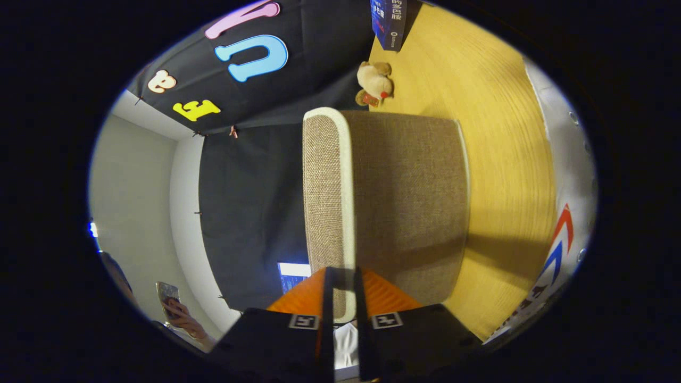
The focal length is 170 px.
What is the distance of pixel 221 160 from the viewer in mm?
1151

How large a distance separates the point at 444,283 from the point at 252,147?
1.36 metres

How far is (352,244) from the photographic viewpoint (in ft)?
0.42

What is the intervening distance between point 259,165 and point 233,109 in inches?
20.33

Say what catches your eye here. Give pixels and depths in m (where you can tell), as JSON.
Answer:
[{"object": "yellow wooden table", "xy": [500, 159]}, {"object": "storage box", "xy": [404, 202], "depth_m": 0.146}, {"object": "small tan plush toy", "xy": [374, 82], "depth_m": 0.335}, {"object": "phone", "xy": [171, 301]}, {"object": "dark blue carton", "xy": [388, 21]}]

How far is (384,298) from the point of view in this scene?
90mm

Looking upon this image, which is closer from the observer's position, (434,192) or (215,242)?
(434,192)

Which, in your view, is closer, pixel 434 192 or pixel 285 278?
pixel 434 192

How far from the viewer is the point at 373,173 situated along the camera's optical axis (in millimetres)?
138

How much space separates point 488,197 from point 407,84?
29.5 centimetres

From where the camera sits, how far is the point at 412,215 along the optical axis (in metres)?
0.15

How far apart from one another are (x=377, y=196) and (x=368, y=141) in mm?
53

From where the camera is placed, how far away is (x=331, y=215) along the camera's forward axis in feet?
0.45

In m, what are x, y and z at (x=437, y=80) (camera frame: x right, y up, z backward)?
(0.135, 0.200, -0.170)

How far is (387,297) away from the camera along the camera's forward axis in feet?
0.30

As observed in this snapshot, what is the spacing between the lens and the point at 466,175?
0.530ft

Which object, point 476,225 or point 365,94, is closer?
point 476,225

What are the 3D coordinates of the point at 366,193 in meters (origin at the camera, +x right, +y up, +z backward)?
(0.017, 0.004, -0.138)
